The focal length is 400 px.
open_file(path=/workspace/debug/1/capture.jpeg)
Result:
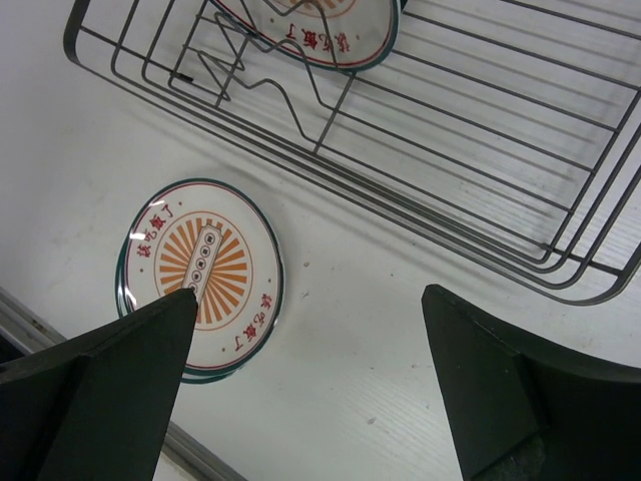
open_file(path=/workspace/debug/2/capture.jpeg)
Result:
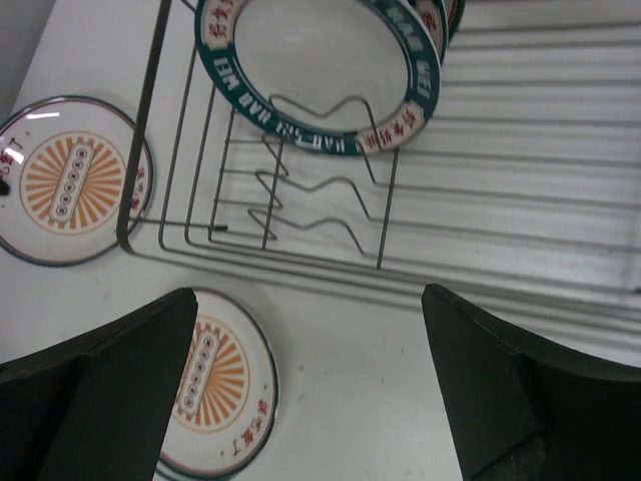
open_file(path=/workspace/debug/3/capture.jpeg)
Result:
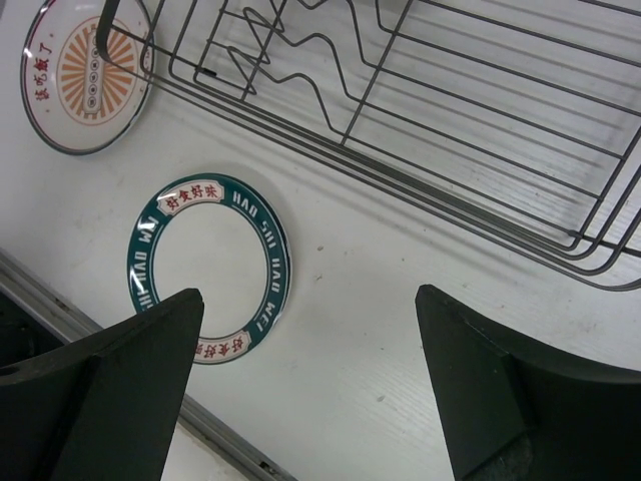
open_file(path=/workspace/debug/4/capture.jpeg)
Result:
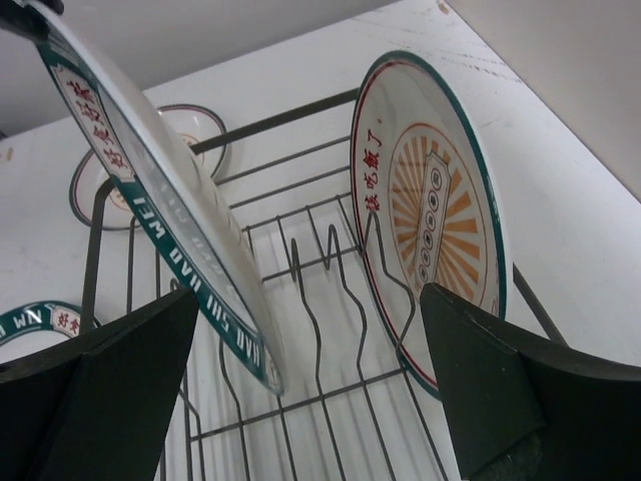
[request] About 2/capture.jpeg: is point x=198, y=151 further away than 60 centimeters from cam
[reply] no
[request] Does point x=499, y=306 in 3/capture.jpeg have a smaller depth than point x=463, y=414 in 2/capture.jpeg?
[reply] no
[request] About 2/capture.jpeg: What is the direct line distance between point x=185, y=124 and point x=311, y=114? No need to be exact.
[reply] 17 centimeters
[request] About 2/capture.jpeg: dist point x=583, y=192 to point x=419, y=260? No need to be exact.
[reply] 14 centimeters
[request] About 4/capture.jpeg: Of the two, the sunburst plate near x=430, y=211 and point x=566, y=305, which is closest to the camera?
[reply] the sunburst plate near x=430, y=211
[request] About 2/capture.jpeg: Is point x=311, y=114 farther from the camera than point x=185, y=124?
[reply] no
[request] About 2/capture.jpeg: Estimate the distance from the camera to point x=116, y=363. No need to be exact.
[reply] 9 centimeters
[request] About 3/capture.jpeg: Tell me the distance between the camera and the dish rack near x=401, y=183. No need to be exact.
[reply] 34 centimeters
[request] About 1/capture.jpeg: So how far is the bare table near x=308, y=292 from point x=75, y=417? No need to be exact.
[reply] 28 centimeters
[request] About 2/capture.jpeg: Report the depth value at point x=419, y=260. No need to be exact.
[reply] 34 centimeters
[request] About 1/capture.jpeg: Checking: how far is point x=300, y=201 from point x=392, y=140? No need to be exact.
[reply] 10 centimeters
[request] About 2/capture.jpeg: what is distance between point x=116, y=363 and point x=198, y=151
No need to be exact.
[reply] 37 centimeters
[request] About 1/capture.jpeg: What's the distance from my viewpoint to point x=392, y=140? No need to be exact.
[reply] 33 centimeters
